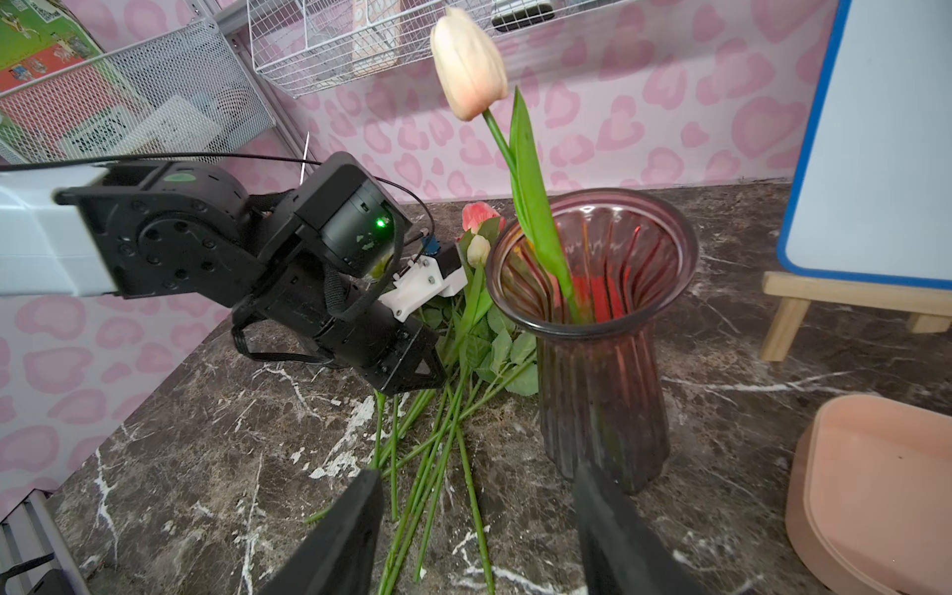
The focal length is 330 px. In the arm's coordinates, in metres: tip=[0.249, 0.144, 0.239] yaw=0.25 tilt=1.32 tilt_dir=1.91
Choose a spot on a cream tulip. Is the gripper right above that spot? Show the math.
Cream tulip: at (467, 63)
Going straight down, the gripper lands: below the picture
Offset right in the picture ≈ 0.020 m
Offset up in the picture ≈ 0.146 m
Picture right, in the arm's axes = (cos(yaw), sin(yaw)) = (cos(0.25), sin(0.25)) = (0.969, 0.247)
Picture up, in the arm's axes = (-sin(yaw), cos(yaw)) = (-0.247, 0.969)
Move = offset right × picture right + offset up × picture up = 0.020 × (0.969, 0.247) + 0.146 × (-0.247, 0.969) = (-0.017, 0.146) m
New position = tip + move = (0.249, 0.144) + (-0.017, 0.146) = (0.232, 0.290) m
Length of the move = √((-0.017)² + 0.146²) = 0.147 m
Lined up (within 0.02 m)? 0.147 ≥ 0.02, so no
